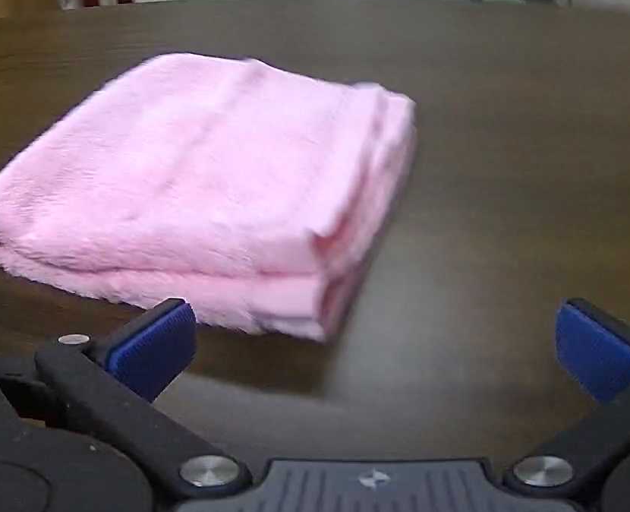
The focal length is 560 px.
distance from camera to pixel (x=411, y=64), in meters?
Roughly 0.367 m.
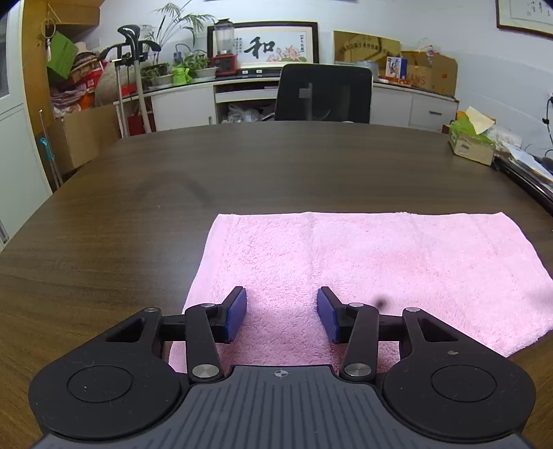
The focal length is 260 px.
distance from camera to pixel (x=316, y=181), in meters?
Roughly 0.314 m.
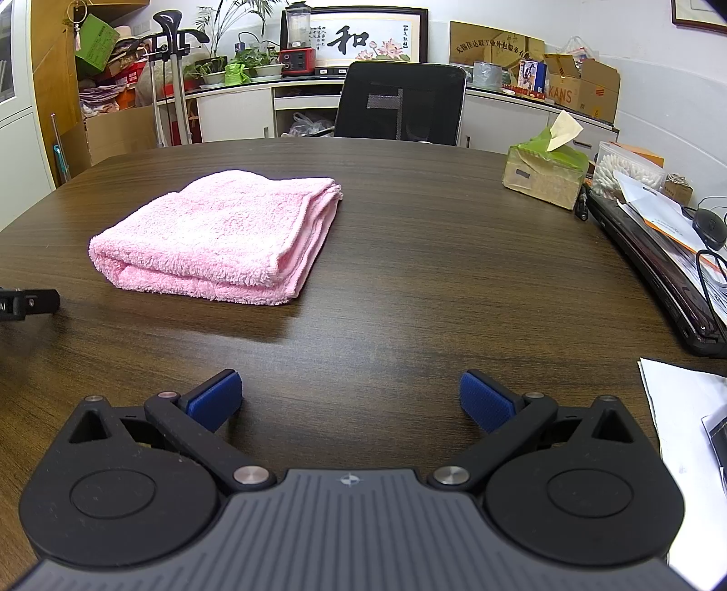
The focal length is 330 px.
distance from camera to pixel (x=156, y=416), in meters?
Roughly 0.073 m.
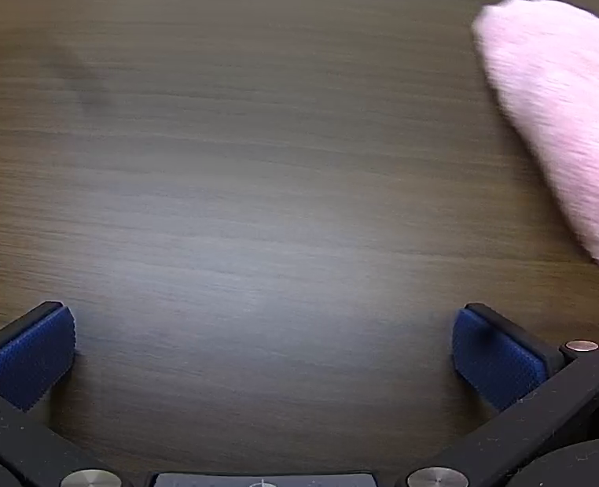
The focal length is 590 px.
distance from camera to pixel (x=564, y=401), in meters?
Roughly 0.082 m.
